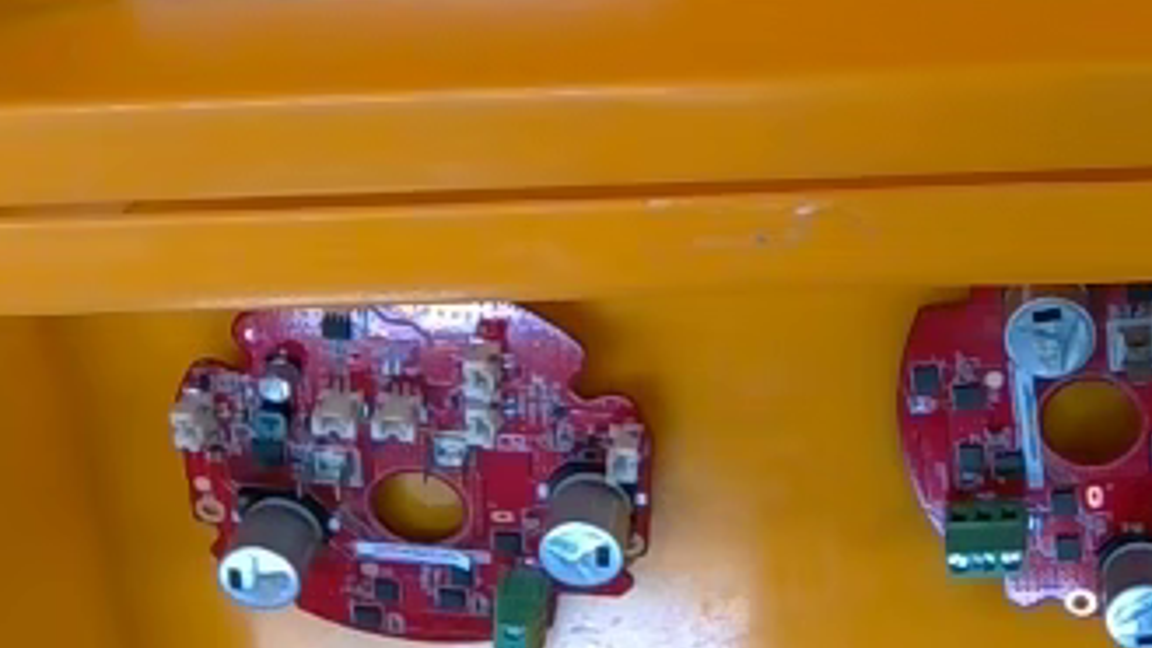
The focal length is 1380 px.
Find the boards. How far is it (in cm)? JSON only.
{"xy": [411, 474], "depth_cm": 27.5}
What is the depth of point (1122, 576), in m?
0.27
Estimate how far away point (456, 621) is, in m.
0.29
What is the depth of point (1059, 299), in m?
0.24
